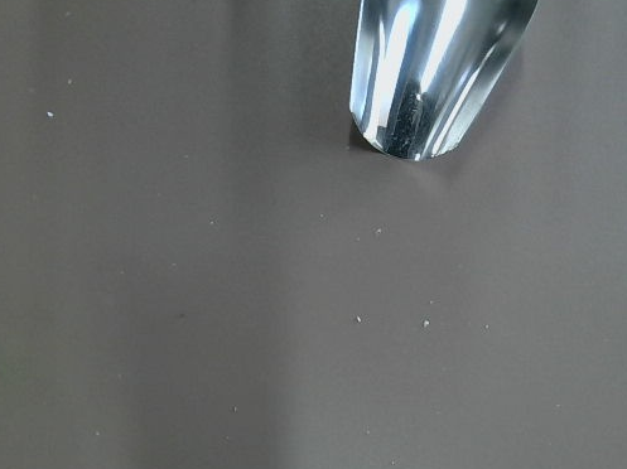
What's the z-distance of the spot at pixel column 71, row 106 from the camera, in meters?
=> It's roughly 0.370 m from the lens.
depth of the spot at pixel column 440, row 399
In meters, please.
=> Estimated at 0.344 m.
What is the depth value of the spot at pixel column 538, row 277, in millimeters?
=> I'd estimate 346 mm.
